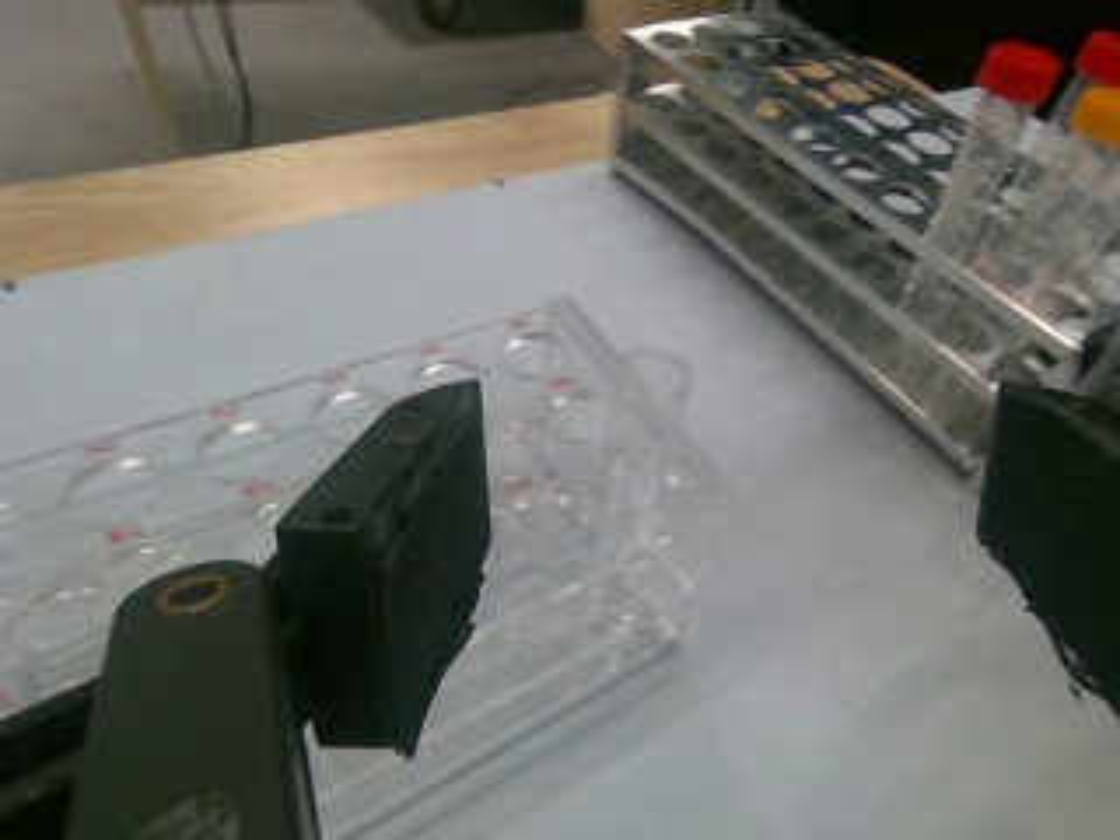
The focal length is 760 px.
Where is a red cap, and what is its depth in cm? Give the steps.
Pixel: (1016, 75)
Endpoints: (985, 60), (1052, 82)
Span in the image = √((1052 - 985)² + (82 - 60)²) = 71 px
True span ≈ 2.1 cm
Distance = focal length × true span / span in the image = 760 × 2.1 / 71 = 22.5 cm
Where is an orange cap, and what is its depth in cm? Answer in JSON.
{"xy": [1114, 113], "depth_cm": 23.1}
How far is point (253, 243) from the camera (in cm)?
31.5
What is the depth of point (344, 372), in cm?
18.3
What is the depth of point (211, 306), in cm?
28.8
